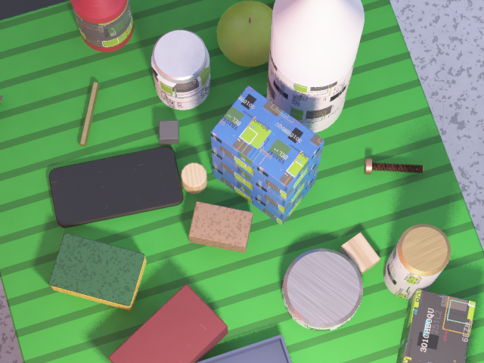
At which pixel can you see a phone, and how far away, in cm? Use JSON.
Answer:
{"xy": [116, 187], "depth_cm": 141.7}

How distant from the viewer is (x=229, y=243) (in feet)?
4.518

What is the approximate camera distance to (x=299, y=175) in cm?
127.7

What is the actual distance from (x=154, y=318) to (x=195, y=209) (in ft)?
0.427

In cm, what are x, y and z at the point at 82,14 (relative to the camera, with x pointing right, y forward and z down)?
(-17.0, 137.5, -17.8)

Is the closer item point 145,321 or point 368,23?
point 145,321

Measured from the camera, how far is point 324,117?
139.8 cm

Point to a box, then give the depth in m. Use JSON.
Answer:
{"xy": [220, 227], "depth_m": 1.381}

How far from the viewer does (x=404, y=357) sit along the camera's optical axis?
1308 millimetres

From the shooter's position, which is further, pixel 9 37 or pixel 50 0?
pixel 50 0

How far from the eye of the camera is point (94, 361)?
1375 mm

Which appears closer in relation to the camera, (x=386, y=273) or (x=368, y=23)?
(x=386, y=273)

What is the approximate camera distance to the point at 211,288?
1.396m

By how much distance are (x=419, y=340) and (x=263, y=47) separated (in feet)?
1.182

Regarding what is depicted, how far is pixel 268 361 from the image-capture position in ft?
4.502

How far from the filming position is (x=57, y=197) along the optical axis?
1.414 meters

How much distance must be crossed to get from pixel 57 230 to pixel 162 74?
8.31 inches

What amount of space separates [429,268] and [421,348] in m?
0.095

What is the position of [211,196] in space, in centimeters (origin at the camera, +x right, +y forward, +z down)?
(-3.4, 142.4, 1.6)
